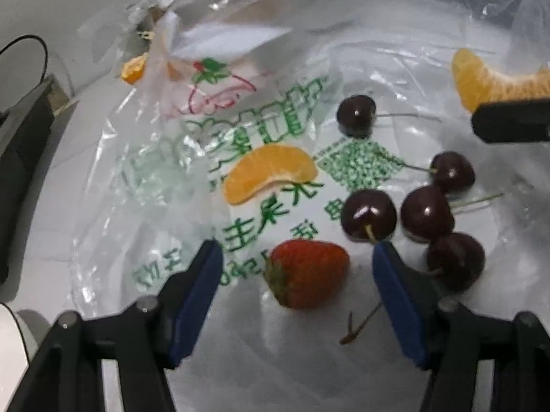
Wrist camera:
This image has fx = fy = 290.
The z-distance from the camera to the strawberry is 11.2 centimetres.
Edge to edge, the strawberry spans 3.4 centimetres.
